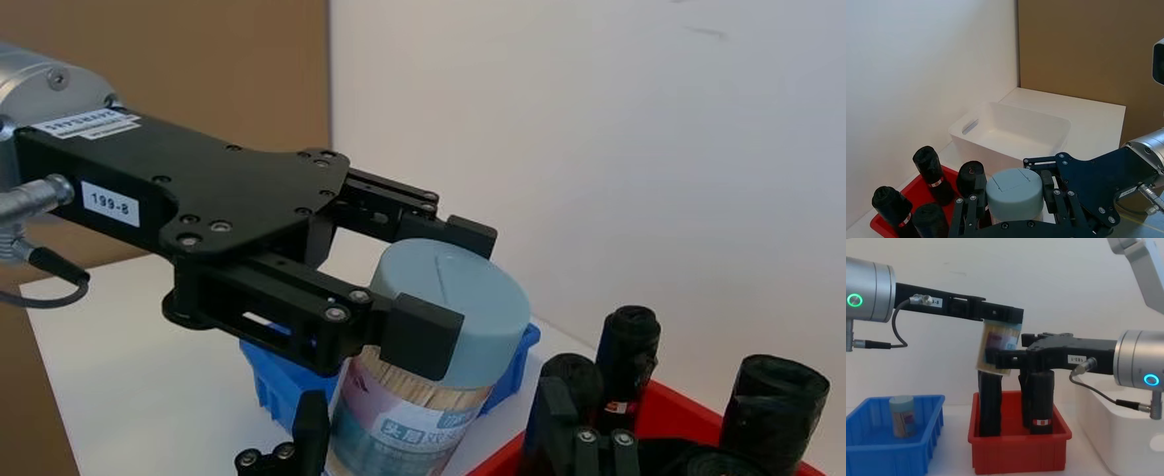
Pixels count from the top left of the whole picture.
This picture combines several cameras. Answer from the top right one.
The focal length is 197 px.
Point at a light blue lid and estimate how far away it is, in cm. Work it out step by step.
Pixel: (1014, 190)
Edges: (987, 197), (1042, 193)
Size in pixels = sqrt((1042 - 987)^2 + (197 - 193)^2) = 55 px
Real size ≈ 4.6 cm
Depth = focal length * real size / size in pixels = 197 * 4.6 / 55 = 16.5 cm
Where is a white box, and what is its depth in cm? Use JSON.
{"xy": [989, 149], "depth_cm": 45.5}
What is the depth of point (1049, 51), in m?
0.83
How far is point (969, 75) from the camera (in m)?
0.68
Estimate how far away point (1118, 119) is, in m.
0.71
